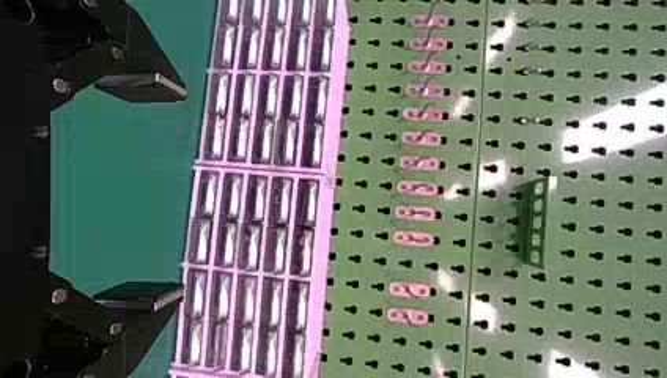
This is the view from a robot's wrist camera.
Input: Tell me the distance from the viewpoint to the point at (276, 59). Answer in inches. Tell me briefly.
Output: 22.1 in.
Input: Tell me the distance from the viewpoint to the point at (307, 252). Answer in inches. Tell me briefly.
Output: 20.9 in.
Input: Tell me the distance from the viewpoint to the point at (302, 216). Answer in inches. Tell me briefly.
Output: 21.2 in.
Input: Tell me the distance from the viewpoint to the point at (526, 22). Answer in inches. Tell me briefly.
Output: 26.8 in.
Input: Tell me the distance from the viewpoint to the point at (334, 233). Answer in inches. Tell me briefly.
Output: 27.8 in.
